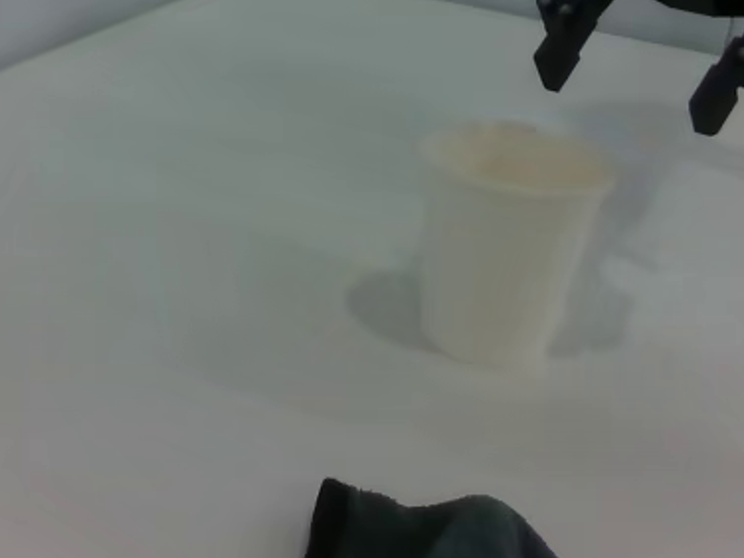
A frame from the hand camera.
(1) How wide do my fingers need to spread to hold the cup? I need it in cm.
Solution: 6.0 centimeters
(2) The length of the cup is what? I need it in cm.
Solution: 9.9 centimeters
(3) I'd like the distance from the camera to the cup. I need it in cm.
Solution: 44.4 centimeters
